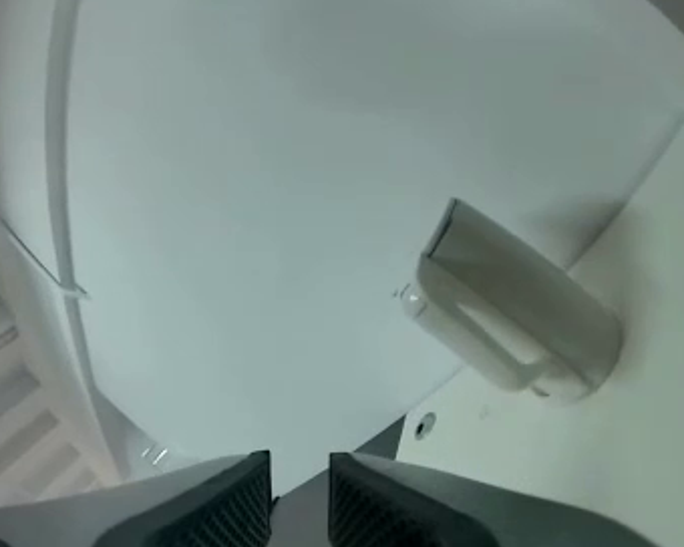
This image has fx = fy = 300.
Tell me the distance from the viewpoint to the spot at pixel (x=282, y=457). about 991 mm
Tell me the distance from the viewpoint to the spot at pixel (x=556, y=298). about 270 mm
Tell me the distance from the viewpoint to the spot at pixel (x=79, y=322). about 1176 mm
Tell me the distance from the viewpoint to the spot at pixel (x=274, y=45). about 461 mm
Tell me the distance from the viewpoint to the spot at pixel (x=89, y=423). about 1869 mm
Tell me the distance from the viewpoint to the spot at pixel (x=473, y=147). about 441 mm
